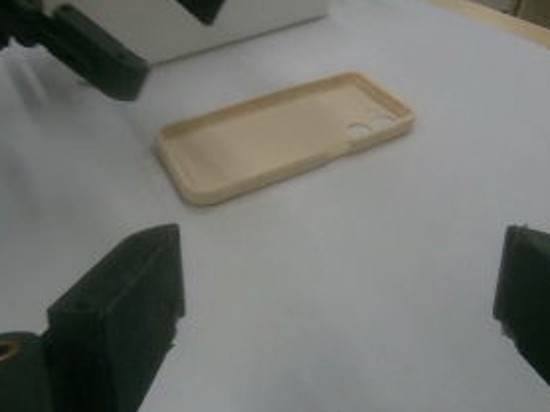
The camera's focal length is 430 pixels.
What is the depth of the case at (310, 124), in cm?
30.7
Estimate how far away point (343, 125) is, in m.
0.30
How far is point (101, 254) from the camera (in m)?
0.23
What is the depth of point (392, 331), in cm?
19.3
